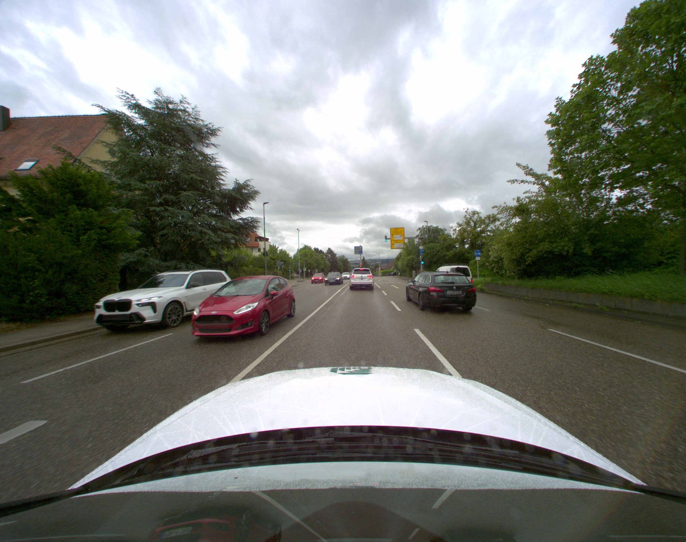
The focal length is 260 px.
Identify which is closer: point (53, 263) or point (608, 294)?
point (53, 263)

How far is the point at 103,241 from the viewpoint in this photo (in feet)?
34.4

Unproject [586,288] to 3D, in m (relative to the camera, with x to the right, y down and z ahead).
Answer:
(9.26, 0.75, 9.95)

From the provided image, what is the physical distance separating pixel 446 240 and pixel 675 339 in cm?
3059

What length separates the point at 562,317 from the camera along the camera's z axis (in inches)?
317

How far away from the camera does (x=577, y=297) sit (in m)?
10.4

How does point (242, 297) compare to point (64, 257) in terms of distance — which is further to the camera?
point (64, 257)

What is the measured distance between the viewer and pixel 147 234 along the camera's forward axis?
18.1 m

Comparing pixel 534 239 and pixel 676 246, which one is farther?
pixel 534 239

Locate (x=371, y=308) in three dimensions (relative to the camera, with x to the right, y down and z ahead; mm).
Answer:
(938, 1523, 10016)

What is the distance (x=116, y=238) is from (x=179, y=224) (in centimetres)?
647

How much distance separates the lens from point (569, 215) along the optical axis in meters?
11.1

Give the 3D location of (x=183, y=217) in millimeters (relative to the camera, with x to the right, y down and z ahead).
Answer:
(-10540, -3256, 16426)

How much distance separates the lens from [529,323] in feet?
23.7

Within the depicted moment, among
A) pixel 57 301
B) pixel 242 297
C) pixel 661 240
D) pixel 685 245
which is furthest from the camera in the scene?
pixel 661 240

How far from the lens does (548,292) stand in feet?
39.1

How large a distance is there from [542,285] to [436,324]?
8802 millimetres

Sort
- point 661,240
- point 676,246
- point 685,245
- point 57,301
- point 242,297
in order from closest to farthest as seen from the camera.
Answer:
point 242,297, point 685,245, point 676,246, point 57,301, point 661,240

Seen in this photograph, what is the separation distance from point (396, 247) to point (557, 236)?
25000mm

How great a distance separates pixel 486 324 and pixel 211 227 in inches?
734

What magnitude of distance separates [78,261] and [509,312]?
15381mm

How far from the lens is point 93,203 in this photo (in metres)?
10.2

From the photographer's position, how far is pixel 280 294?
7.54 m
